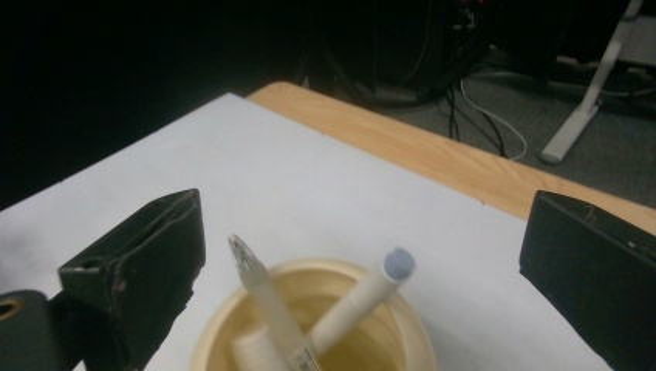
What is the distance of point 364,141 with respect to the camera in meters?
0.426

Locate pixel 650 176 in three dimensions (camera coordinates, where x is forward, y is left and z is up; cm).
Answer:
(113.0, -109.1, 2.8)

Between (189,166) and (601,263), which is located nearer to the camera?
(601,263)

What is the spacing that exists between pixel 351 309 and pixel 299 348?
0.033m

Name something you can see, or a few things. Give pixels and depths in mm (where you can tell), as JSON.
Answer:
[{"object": "clear pen", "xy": [266, 305]}, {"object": "white marker", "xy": [359, 302], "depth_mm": 138}]

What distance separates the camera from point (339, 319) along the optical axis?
146 mm

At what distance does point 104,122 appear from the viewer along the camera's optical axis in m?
0.540

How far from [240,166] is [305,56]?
3.961 ft

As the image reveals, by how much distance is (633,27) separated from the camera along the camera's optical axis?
1152mm

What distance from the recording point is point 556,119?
4.640ft

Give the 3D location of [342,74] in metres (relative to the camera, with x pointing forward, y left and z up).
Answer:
(1.461, -0.066, 0.480)

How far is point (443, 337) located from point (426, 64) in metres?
1.452

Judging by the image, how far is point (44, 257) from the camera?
31.4cm

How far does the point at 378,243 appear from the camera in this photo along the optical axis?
284 millimetres

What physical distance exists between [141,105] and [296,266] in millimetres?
575

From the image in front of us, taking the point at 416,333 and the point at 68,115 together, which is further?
the point at 68,115

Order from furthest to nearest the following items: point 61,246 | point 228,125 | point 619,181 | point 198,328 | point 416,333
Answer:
1. point 619,181
2. point 228,125
3. point 61,246
4. point 198,328
5. point 416,333

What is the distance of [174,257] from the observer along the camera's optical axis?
0.237 feet
